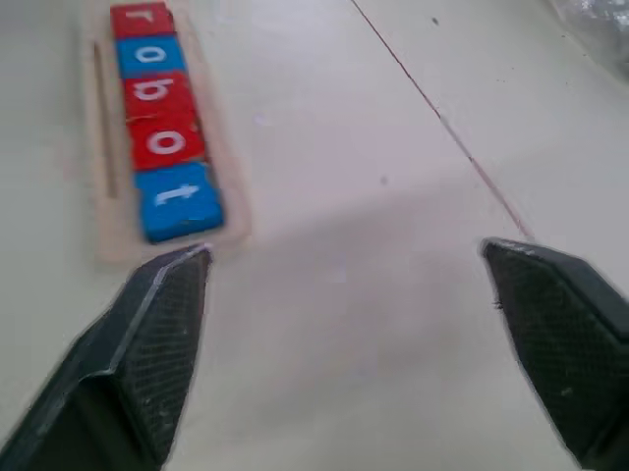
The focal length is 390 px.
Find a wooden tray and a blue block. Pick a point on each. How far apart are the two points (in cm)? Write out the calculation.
Wooden tray: pixel (121, 242), depth ≈ 16.2 cm
Blue block: pixel (180, 205), depth ≈ 16.4 cm
Offset across the image ≈ 2.9 cm
Depth offset = 16.4 - 16.2 = 0.2 cm
Straight-line distance = sqrt(offset across the image^2 + depth offset^2) = sqrt(2.9^2 + 0.2^2) = 2.9 cm
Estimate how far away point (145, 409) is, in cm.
6.2
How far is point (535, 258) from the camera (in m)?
0.080
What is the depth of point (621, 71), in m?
0.272
